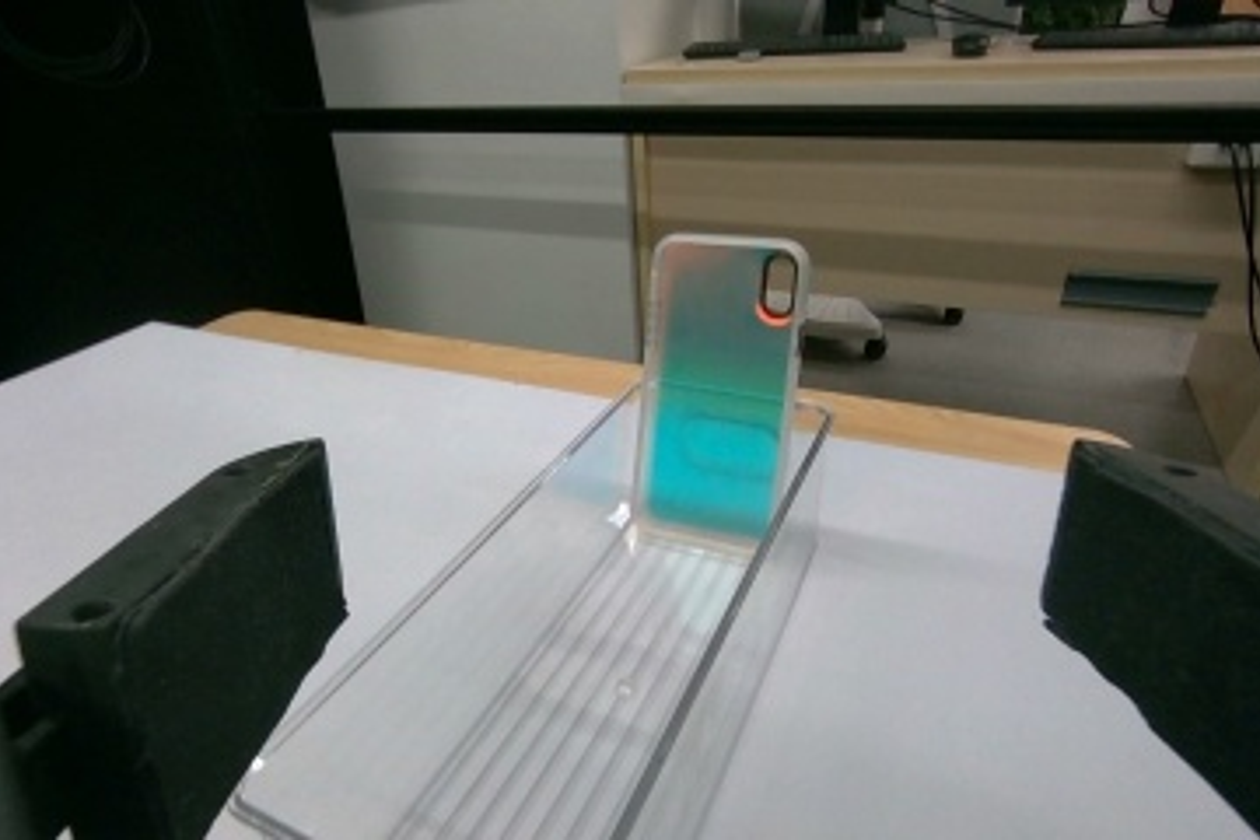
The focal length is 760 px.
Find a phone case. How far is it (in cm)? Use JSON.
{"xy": [729, 306], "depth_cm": 35.3}
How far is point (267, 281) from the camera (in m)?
1.687
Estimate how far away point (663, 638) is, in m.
0.324
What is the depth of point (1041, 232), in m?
1.300
